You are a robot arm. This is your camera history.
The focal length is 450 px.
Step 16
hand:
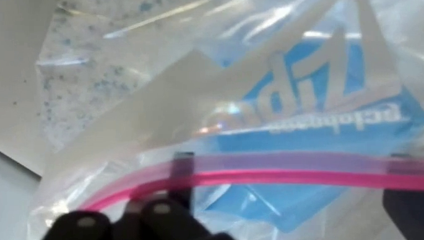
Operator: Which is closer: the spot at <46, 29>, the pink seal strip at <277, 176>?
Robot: the pink seal strip at <277, 176>
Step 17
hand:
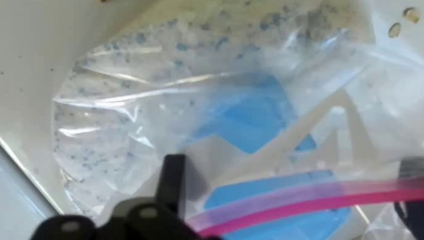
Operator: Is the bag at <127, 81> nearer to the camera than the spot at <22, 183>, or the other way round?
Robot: the bag at <127, 81>
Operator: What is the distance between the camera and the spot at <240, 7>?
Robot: 185mm
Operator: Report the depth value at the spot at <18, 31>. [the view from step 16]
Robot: 179mm
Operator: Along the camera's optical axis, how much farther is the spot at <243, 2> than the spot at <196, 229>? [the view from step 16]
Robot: 76mm
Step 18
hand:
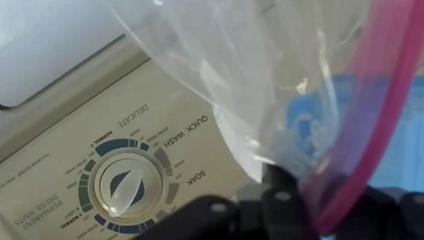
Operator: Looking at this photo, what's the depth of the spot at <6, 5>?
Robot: 326mm
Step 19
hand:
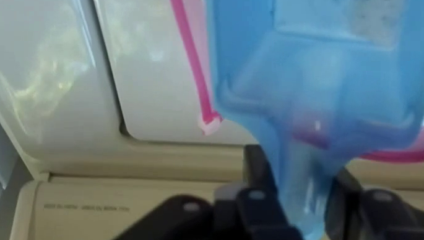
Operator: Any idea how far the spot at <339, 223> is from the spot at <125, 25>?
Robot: 160mm
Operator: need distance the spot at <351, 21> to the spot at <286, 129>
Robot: 74mm
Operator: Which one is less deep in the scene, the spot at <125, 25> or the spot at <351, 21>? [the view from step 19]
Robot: the spot at <351, 21>
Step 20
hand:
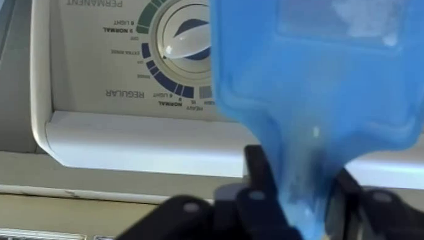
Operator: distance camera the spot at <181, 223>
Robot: 111mm
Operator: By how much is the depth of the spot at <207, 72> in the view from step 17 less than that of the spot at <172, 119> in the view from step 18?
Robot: 227mm
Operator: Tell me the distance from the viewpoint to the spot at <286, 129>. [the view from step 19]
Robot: 148mm
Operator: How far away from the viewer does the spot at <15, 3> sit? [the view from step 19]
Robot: 236mm
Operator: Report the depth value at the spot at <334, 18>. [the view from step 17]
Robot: 194mm
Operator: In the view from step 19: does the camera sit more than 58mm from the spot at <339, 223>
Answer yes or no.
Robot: yes
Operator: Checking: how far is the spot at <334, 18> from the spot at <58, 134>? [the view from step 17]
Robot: 134mm
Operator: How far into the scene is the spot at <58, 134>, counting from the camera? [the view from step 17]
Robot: 210mm
